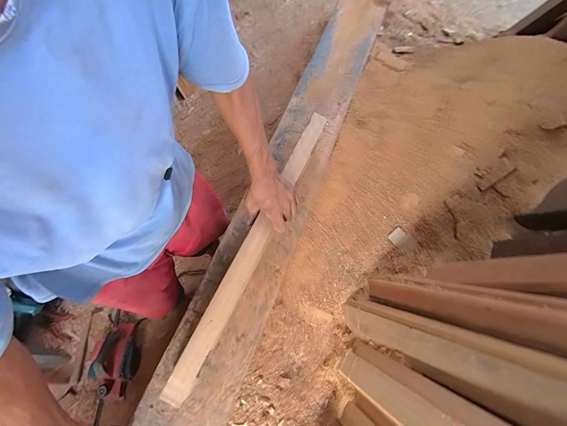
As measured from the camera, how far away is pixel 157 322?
3.553ft

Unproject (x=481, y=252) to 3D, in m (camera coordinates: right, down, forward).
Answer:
(0.545, 0.108, 0.728)

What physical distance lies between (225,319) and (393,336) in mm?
389

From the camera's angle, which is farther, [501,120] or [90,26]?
[501,120]

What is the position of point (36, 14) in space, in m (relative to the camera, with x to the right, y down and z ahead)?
(-0.155, -0.124, 0.166)

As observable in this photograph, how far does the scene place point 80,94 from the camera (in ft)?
0.705

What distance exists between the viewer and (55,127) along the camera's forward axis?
0.699 ft

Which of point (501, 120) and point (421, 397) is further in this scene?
point (501, 120)

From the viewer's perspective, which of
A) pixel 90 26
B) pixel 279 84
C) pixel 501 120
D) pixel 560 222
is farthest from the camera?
pixel 279 84

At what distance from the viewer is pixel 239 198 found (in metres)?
1.358

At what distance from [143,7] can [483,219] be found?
86.7cm

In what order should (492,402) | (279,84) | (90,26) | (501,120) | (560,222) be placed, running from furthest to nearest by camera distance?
(279,84) > (501,120) > (560,222) > (492,402) > (90,26)

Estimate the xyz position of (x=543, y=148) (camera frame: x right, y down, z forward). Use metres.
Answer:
(0.717, -0.179, 0.731)

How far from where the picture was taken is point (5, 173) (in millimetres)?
200

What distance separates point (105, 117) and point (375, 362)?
2.341ft

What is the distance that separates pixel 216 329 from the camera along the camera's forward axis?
478mm

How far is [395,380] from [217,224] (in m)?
0.619

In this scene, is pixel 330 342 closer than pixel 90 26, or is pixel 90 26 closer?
pixel 90 26

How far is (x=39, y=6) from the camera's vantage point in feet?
0.545

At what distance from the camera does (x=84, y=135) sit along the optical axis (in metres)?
0.239

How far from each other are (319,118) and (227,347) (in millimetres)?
560

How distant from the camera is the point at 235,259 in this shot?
0.533 meters

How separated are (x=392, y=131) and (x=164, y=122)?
0.669 meters
